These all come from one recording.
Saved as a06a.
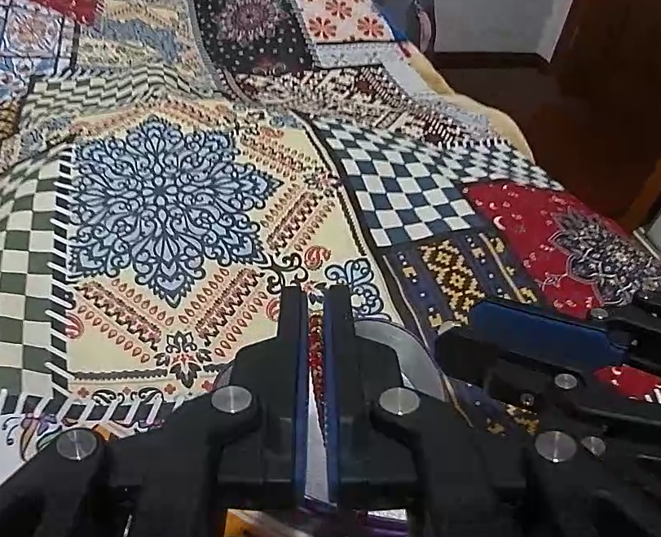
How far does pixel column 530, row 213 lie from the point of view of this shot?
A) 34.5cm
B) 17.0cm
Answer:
A) 34.5cm
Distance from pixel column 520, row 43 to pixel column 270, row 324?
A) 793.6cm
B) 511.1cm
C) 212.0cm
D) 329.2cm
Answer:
C) 212.0cm
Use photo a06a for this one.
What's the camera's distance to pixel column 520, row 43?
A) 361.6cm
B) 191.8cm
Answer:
B) 191.8cm
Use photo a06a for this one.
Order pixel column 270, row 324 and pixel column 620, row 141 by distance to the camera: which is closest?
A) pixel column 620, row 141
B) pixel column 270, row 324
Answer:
B) pixel column 270, row 324
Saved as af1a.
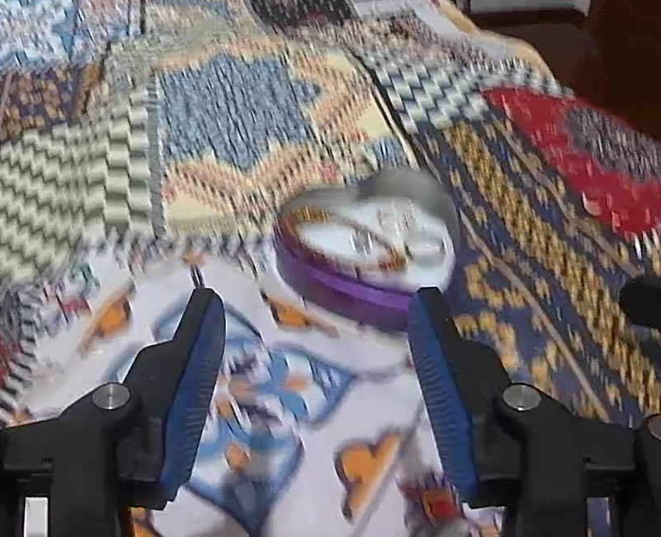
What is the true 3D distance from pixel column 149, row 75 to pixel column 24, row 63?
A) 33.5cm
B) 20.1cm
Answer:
B) 20.1cm
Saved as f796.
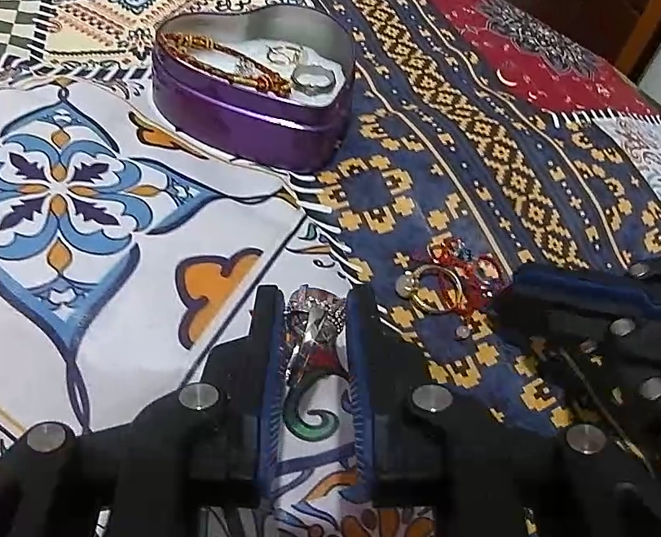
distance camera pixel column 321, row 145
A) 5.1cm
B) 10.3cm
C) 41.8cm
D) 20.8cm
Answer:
D) 20.8cm
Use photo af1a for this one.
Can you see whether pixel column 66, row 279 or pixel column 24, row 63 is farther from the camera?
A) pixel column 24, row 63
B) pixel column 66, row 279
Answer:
A) pixel column 24, row 63
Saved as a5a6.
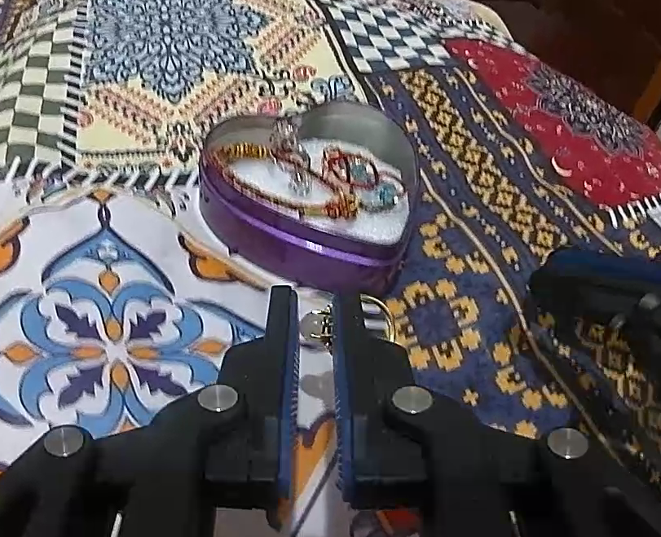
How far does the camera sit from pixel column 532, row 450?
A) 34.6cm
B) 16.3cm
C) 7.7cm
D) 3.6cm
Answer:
C) 7.7cm
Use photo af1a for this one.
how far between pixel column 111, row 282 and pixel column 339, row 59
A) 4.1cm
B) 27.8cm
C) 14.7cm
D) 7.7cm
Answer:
B) 27.8cm
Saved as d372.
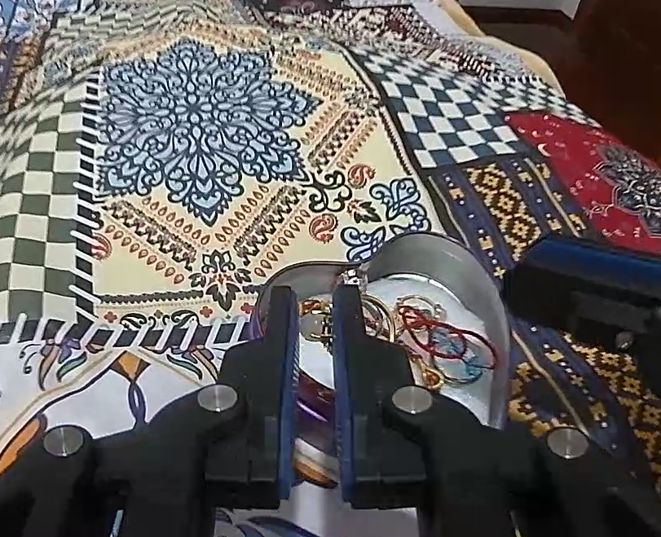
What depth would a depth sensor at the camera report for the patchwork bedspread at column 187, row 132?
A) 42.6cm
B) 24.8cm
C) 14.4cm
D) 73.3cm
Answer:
B) 24.8cm
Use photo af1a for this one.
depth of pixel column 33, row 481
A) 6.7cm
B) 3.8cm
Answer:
A) 6.7cm
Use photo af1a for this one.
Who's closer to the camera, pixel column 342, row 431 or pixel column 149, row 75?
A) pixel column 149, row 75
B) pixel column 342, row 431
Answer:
B) pixel column 342, row 431
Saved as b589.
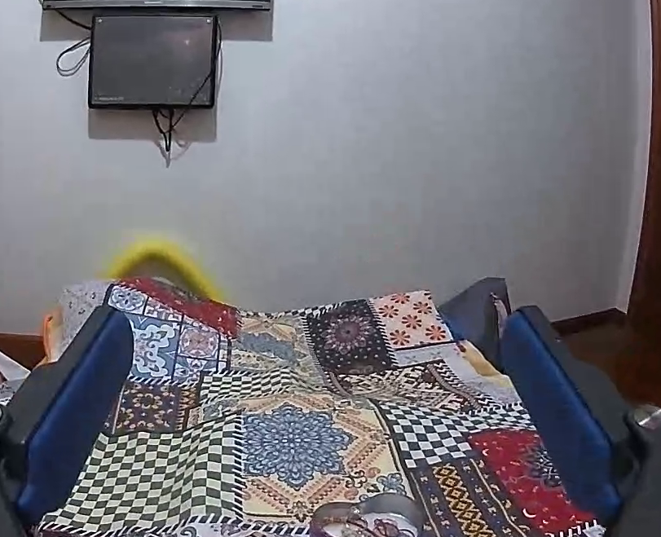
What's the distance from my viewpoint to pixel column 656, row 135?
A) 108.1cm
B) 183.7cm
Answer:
B) 183.7cm
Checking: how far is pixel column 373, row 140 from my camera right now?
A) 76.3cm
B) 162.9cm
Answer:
B) 162.9cm
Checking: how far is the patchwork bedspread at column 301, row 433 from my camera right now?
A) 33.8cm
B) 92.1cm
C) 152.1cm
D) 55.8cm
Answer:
D) 55.8cm
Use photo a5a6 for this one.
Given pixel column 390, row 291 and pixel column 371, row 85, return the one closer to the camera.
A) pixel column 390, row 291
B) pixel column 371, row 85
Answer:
A) pixel column 390, row 291
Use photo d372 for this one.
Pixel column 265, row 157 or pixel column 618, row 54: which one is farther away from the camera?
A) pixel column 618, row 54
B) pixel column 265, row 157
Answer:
A) pixel column 618, row 54
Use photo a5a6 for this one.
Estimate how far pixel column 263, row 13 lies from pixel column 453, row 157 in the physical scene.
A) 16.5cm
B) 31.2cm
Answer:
A) 16.5cm
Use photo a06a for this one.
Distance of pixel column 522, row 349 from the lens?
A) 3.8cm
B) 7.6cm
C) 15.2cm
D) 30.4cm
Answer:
C) 15.2cm
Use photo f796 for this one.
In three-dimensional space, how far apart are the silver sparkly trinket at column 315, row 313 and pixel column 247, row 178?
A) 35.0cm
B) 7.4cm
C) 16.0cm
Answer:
B) 7.4cm
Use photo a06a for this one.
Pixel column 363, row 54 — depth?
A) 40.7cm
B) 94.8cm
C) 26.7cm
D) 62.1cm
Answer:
D) 62.1cm
